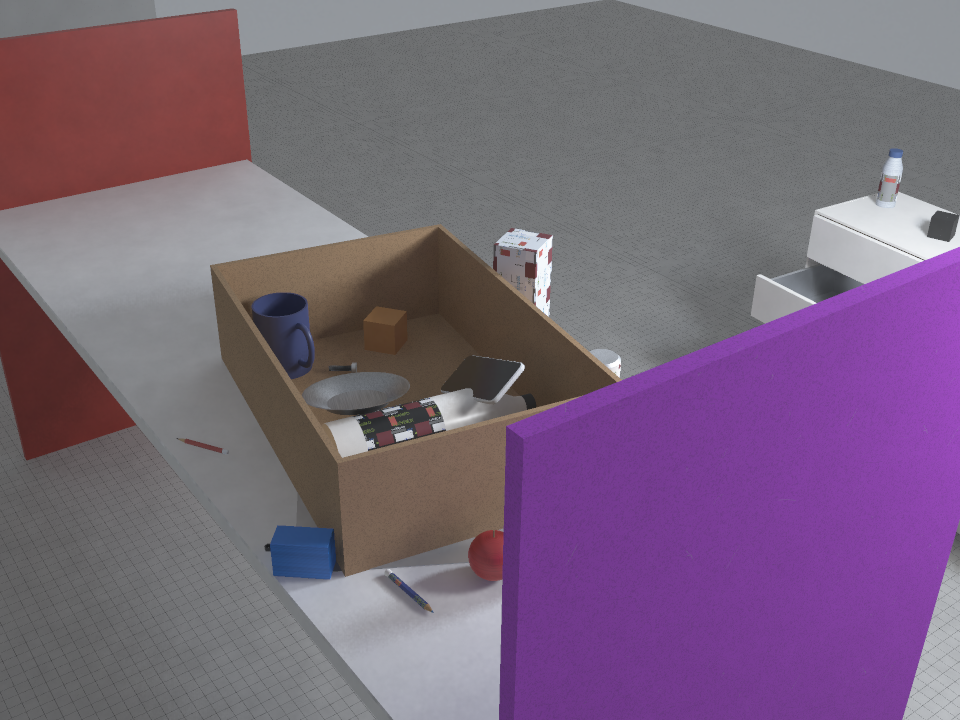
What's the z-distance of the phone @ <484, 378> from the camera? Give it in m. -> 1.56 m.
How far is the point at <42, 200> from me, looking through this camera? Give it in m. -> 2.40 m.
Find the distance between the point at <478, 393> and the camera. Give it in m. -> 1.53 m.
does the point at <414, 396> exceed 0.94 m in distance from the camera -> Yes.
Find the distance between the phone @ <484, 378> and the block @ <303, 552>. Give it in m. -> 0.39 m.
Could you estimate how far the pencil @ <204, 446> is from the camera? Give it in m. -> 1.57 m.
